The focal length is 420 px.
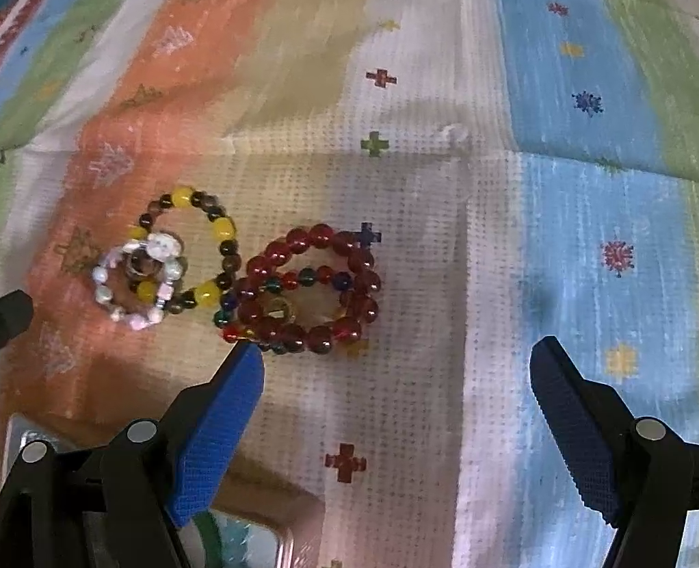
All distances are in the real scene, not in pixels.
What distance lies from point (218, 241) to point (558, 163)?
0.199 m

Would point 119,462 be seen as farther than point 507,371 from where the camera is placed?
No

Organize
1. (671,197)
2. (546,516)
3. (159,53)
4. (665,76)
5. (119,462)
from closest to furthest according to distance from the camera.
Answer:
(119,462) < (546,516) < (671,197) < (665,76) < (159,53)

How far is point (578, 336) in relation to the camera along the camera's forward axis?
0.191m

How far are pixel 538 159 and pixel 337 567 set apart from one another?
0.239m

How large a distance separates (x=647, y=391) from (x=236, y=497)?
7.97 inches

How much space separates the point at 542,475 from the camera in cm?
17.0

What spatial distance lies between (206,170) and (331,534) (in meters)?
0.218

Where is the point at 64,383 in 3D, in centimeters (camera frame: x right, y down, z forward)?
(-17.6, 6.5, 21.0)

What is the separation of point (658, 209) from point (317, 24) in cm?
27.9

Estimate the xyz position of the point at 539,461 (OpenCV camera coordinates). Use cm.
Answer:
(8.6, 8.7, 17.3)

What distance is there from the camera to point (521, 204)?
210mm

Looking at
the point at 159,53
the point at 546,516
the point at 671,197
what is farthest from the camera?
the point at 159,53

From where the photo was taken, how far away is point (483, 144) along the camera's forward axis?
21.8 centimetres

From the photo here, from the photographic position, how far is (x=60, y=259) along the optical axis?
9.42 inches

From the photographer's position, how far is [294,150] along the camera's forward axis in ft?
0.794

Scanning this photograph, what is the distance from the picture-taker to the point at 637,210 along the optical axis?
0.665 feet

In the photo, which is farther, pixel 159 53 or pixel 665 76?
pixel 159 53

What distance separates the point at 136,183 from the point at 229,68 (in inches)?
4.31

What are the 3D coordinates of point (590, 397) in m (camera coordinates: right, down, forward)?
(0.055, 0.028, 0.085)

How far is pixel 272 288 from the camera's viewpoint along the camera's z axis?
8.58 inches

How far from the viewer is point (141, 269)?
0.232 m

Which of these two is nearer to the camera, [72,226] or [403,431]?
[403,431]
